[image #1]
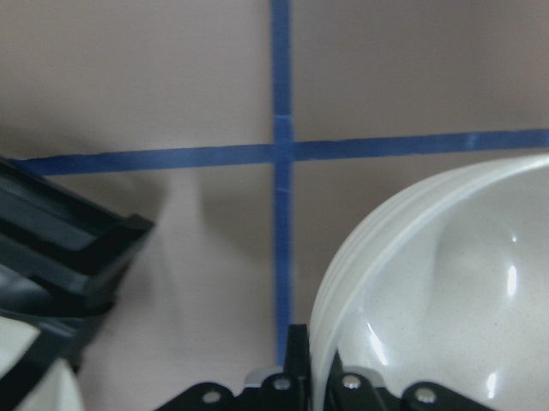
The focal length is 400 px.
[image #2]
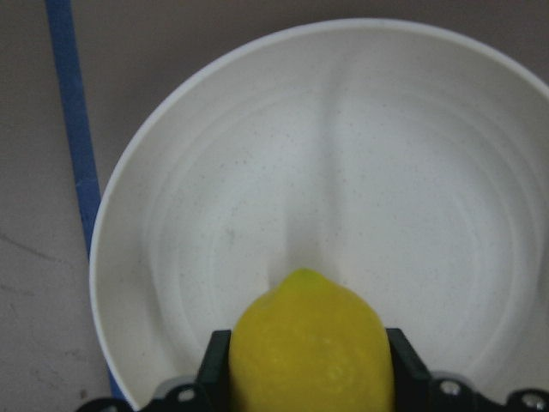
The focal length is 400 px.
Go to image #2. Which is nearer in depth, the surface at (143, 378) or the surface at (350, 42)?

The surface at (350, 42)

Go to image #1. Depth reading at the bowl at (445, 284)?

~20.4 cm

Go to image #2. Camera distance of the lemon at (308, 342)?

~12.2 cm

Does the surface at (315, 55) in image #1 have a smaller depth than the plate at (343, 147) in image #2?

No

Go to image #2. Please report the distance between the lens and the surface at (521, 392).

~10.4 cm

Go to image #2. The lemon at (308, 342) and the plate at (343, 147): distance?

~7.8 cm

